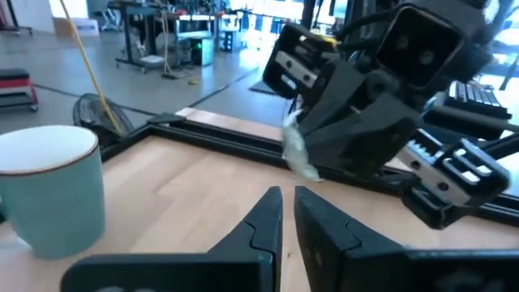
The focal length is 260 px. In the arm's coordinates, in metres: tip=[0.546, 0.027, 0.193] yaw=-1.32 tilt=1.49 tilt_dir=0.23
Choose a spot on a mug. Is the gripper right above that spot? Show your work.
Mug: at (51, 170)
Where the gripper would land: below the picture
Offset right in the picture ≈ -0.184 m
Offset up in the picture ≈ 0.105 m
Picture right, in the arm's axes = (cos(yaw), sin(yaw)) = (cos(-1.32), sin(-1.32)) = (0.248, -0.969)
Picture up, in the arm's axes = (-sin(yaw), cos(yaw)) = (0.969, 0.248)
Move = offset right × picture right + offset up × picture up = -0.184 × (0.248, -0.969) + 0.105 × (0.969, 0.248) = (0.056, 0.204) m
Target = tip + move = (0.546, 0.027) + (0.056, 0.204) = (0.602, 0.231) m
Length of the move = √(0.056² + 0.204²) = 0.212 m
Lined up (within 0.02 m)? 0.212 ≥ 0.02, so no
